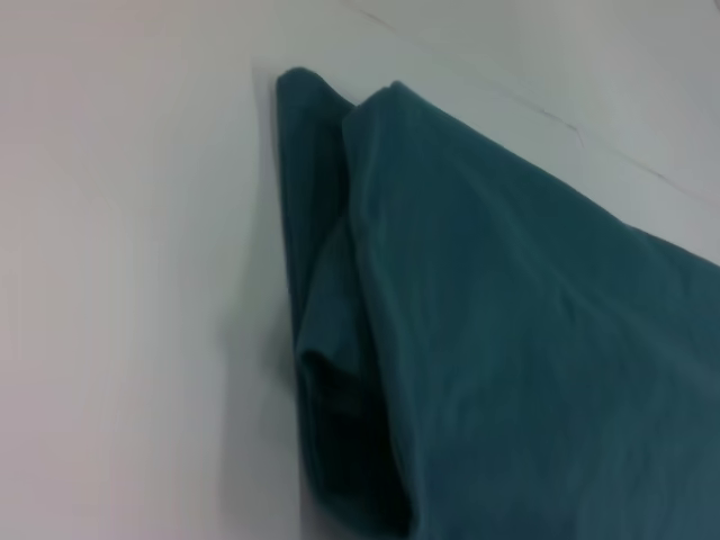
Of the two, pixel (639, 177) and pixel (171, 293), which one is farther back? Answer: pixel (639, 177)
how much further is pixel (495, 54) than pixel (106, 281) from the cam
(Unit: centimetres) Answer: 26.2 cm
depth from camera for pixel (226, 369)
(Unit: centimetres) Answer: 22.5 cm
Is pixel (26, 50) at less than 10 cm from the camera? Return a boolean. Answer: false
